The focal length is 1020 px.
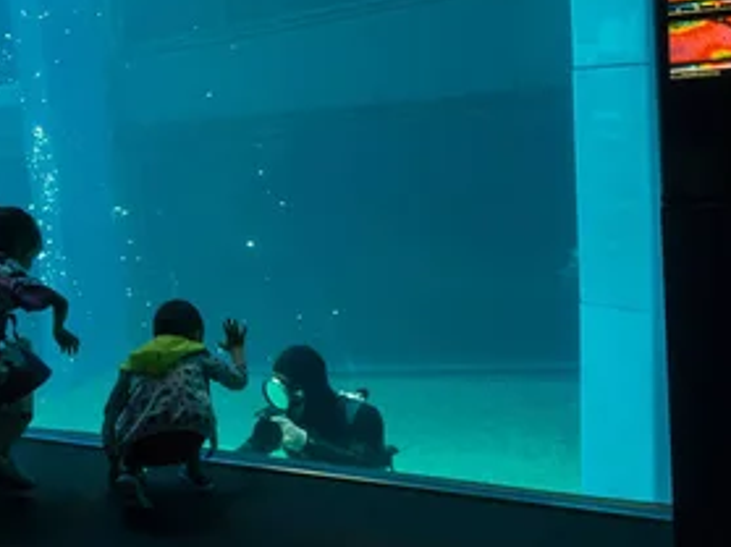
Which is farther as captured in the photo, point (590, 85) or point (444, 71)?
point (444, 71)

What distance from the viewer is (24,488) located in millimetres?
3492

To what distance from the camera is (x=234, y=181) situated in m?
23.7

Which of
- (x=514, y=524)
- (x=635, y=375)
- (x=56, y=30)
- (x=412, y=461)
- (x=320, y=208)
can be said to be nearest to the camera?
(x=514, y=524)

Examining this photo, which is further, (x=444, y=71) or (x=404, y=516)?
(x=444, y=71)

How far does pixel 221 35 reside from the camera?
66.8ft

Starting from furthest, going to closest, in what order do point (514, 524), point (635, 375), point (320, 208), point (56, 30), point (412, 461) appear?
point (320, 208) > point (56, 30) > point (412, 461) > point (635, 375) > point (514, 524)

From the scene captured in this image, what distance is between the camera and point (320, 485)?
3.56 metres

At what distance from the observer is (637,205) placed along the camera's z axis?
340 inches

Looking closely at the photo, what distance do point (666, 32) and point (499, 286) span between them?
795 inches

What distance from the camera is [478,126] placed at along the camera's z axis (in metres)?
21.6

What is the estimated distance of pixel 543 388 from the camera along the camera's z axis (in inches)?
763

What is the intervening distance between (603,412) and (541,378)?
11492 mm

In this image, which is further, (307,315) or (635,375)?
(307,315)

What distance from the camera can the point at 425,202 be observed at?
22.0m

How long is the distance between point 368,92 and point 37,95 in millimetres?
6726

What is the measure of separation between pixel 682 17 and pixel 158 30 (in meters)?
21.3

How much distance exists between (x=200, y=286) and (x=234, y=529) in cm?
2217

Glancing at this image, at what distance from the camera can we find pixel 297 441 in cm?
596

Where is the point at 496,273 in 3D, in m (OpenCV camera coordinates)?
(2.73, -0.01, 22.32)

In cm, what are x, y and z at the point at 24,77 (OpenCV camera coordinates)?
(-690, -400, 1981)

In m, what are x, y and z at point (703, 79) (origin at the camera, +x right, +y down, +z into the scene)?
(0.69, -0.41, 2.23)

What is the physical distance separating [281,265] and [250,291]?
1.07 metres
